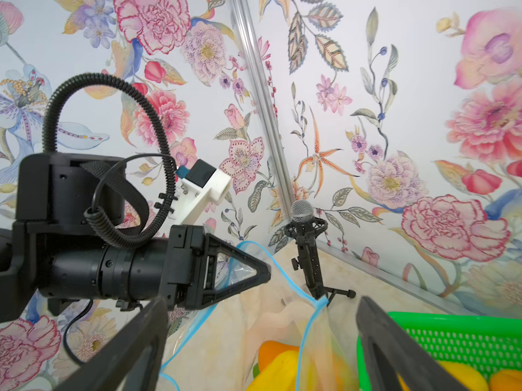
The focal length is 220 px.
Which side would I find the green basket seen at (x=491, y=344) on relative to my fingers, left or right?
right
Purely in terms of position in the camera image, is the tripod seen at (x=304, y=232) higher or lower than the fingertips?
higher
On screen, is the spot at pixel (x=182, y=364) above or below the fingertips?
below
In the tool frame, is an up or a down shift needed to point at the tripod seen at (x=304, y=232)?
down
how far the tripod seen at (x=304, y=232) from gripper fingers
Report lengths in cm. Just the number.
37.6
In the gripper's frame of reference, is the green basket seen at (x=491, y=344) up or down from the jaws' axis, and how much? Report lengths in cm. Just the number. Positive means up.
-23.2
